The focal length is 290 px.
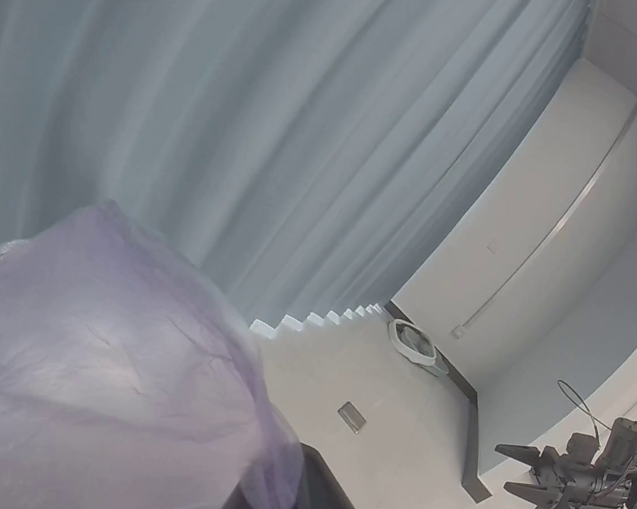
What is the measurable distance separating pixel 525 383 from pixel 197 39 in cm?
211.9

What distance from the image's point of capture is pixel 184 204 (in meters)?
0.520

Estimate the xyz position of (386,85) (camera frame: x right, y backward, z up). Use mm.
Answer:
(166, -653, 402)

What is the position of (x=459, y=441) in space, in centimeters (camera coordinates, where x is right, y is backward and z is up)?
(82.8, -136.3, -100.9)

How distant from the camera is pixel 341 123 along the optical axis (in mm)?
645

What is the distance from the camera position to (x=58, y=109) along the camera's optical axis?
0.276m

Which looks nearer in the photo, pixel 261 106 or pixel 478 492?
pixel 261 106

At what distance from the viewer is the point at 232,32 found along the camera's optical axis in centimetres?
39.7

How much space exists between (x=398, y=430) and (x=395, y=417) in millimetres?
76

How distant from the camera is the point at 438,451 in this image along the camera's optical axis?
1.170 metres

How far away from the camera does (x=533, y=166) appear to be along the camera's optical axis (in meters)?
1.924

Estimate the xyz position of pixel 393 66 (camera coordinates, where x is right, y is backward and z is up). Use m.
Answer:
(0.178, -0.621, 0.436)

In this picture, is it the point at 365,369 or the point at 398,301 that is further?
the point at 398,301

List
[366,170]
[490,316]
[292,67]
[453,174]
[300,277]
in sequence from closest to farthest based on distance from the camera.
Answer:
[292,67] < [366,170] < [300,277] < [453,174] < [490,316]

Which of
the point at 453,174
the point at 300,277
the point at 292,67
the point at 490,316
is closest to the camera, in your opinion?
the point at 292,67

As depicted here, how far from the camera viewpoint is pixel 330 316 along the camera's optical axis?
1653 millimetres

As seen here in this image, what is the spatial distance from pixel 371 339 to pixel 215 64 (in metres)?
1.644

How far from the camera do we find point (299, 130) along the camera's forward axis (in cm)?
63.1

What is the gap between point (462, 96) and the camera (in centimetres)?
94.3

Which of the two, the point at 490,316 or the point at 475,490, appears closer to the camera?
the point at 475,490

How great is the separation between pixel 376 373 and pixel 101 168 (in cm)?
147.0

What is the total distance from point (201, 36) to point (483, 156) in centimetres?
157.7

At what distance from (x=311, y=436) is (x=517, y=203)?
212.2 cm
